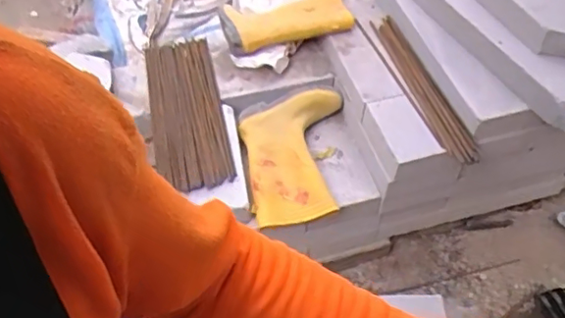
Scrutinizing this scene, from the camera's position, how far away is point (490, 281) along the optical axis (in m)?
1.639

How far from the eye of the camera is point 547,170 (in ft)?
5.172

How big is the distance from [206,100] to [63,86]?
1.308 metres

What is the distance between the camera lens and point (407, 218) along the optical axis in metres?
1.580

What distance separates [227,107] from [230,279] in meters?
1.079

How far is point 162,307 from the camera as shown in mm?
378

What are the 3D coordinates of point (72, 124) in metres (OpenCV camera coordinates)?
(-0.088, -0.015, 0.245)

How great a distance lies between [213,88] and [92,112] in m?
1.297

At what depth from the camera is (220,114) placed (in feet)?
5.006

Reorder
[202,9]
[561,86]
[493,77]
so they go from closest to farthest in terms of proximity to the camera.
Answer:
[561,86]
[493,77]
[202,9]

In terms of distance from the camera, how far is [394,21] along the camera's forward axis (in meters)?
1.609

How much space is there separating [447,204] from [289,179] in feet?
1.492

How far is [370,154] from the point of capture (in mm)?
1410

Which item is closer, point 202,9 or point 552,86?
point 552,86

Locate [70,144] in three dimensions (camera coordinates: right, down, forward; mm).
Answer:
(-88, -6, 242)

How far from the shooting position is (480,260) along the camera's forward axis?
1.670 meters

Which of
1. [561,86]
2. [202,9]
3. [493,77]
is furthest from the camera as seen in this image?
[202,9]

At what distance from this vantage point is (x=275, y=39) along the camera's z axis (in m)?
1.572

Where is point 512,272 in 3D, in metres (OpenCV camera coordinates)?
(0.647, 0.319, 1.636)

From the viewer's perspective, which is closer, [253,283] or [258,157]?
[253,283]

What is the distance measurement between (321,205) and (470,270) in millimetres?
543

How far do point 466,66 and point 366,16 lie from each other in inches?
14.00

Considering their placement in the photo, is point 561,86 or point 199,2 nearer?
point 561,86
